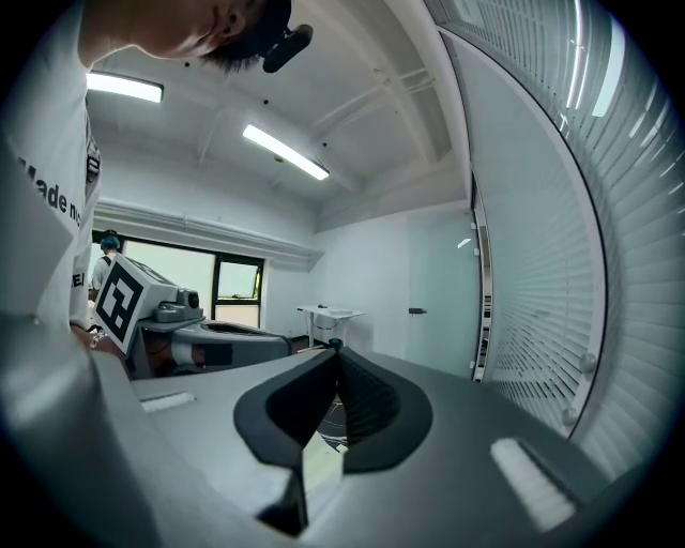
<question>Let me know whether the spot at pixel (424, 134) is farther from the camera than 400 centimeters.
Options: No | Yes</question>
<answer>No</answer>
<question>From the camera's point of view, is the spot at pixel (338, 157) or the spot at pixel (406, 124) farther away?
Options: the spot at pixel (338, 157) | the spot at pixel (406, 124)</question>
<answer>the spot at pixel (338, 157)</answer>
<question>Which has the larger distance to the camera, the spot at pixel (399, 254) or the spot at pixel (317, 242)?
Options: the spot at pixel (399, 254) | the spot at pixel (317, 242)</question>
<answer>the spot at pixel (317, 242)</answer>
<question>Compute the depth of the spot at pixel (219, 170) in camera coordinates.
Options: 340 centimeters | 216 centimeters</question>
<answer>216 centimeters</answer>
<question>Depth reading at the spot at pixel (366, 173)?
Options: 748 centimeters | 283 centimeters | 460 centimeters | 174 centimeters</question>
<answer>283 centimeters</answer>
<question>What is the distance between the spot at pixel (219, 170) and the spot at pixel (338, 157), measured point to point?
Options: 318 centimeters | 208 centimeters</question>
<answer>208 centimeters</answer>
